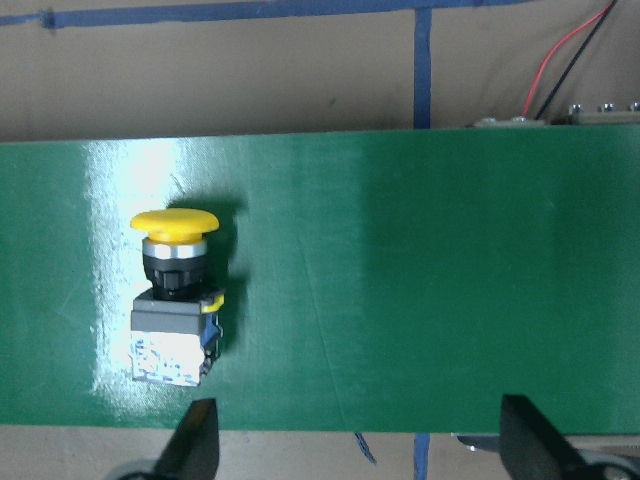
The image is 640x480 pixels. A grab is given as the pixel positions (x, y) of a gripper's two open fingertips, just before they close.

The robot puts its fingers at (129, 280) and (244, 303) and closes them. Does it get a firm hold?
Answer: Yes

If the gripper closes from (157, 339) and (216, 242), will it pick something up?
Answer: No

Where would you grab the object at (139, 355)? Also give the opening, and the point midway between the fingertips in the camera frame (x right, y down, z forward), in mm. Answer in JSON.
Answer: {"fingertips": [[127, 292], [243, 291]], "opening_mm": 59, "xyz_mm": [-68, 26, 231]}

